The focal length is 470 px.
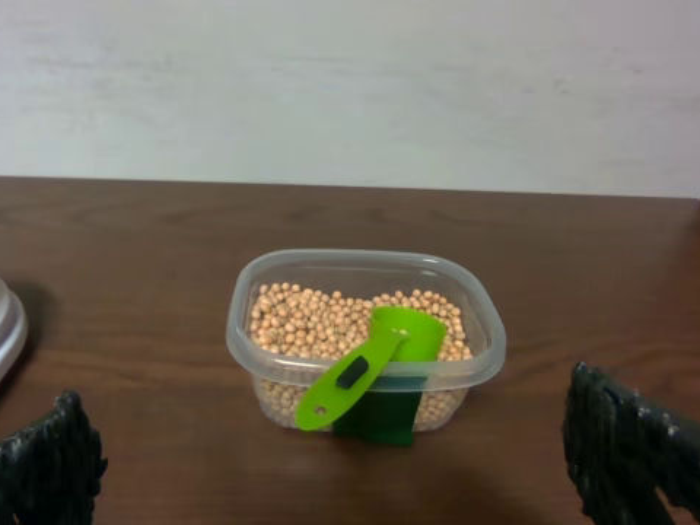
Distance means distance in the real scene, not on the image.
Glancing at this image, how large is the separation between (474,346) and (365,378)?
0.320 ft

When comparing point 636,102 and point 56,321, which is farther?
point 636,102

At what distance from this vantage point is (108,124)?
548 mm

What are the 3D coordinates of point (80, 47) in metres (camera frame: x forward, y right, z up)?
(0.501, -0.301, 0.240)

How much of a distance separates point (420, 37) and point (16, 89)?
46.9 centimetres

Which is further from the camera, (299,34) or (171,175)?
(171,175)

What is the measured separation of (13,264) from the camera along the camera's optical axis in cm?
41.3

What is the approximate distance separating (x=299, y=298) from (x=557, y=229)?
370mm

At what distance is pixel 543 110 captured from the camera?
588 mm

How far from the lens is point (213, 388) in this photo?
1.033ft

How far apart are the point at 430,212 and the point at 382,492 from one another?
374mm

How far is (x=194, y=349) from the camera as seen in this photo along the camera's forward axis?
34.5 cm

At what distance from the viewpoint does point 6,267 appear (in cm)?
40.8

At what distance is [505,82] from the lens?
567 mm

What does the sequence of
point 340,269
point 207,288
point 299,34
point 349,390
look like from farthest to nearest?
point 299,34 > point 207,288 > point 340,269 > point 349,390

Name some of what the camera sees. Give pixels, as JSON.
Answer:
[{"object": "tub", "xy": [365, 339]}]

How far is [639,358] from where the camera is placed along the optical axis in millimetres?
386

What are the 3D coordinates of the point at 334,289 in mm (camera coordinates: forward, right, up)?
(339, -12, -19)
